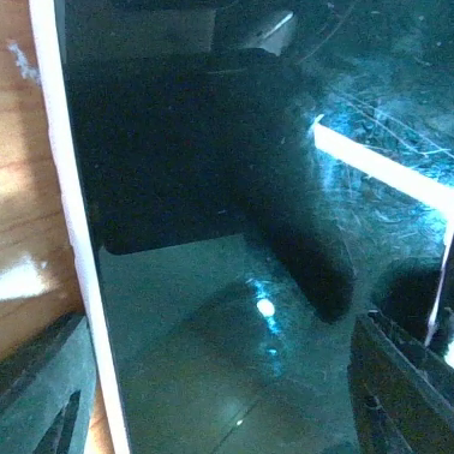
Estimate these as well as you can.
| the phone left-right offset from the gripper axis | right by 1.0 cm |
| the phone along-axis distance ahead of gripper | 1.1 cm |
